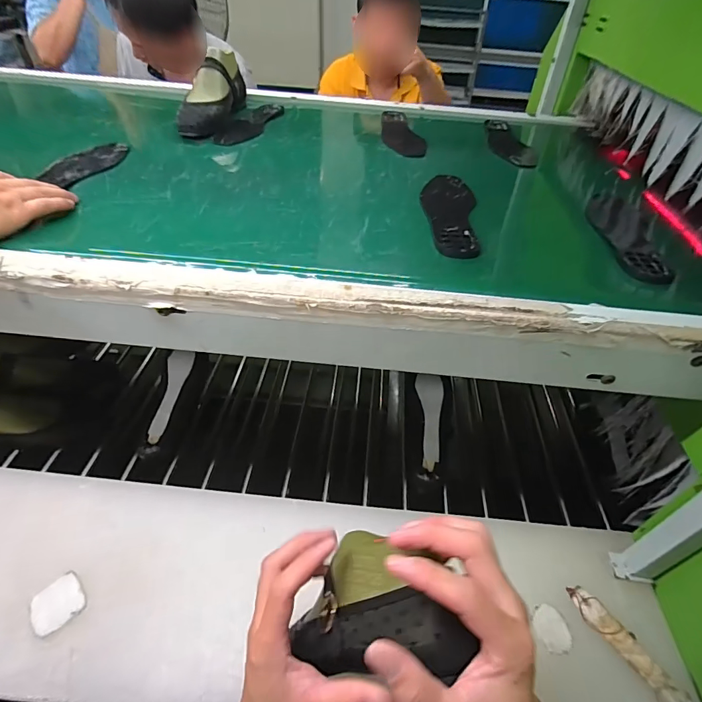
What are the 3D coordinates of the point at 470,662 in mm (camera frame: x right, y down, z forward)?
(78, 201, 257)

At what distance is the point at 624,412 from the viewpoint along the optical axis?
0.62 metres

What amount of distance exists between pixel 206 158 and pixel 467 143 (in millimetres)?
475

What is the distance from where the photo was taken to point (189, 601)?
0.48 m

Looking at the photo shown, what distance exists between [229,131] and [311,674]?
80.1 centimetres

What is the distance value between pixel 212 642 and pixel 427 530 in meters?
0.33

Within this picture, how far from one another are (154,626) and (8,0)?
240.5 centimetres

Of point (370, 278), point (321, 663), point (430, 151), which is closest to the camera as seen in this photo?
point (321, 663)

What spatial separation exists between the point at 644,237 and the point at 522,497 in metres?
0.46

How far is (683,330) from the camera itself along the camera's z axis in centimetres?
37.5

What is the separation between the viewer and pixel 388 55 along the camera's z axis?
124.9 cm

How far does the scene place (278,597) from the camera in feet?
1.03

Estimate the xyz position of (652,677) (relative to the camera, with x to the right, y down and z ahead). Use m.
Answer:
(0.330, 0.358, 0.430)

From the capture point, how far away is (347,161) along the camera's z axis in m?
0.69

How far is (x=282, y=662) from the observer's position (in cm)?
30.3

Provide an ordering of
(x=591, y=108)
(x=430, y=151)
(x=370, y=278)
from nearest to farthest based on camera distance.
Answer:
(x=370, y=278) → (x=430, y=151) → (x=591, y=108)

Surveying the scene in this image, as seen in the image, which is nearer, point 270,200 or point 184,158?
point 270,200

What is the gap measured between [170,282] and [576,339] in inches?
15.50

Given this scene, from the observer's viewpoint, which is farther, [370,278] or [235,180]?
[235,180]

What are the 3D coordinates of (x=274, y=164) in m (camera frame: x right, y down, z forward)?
(-0.121, -0.296, 0.665)

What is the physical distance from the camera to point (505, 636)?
0.794 feet

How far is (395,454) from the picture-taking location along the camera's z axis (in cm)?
69.9

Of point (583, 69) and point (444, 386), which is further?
point (583, 69)
